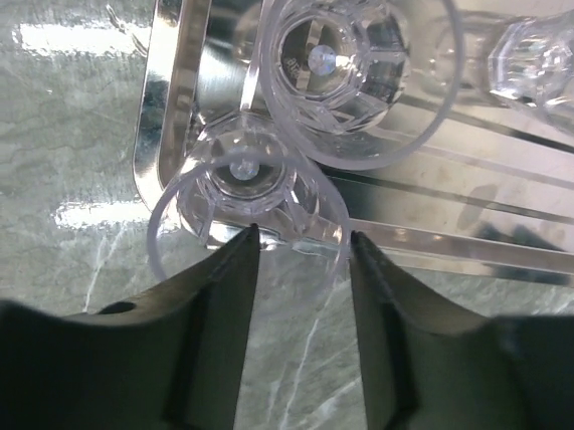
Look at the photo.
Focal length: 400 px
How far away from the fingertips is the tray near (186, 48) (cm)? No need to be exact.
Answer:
9cm
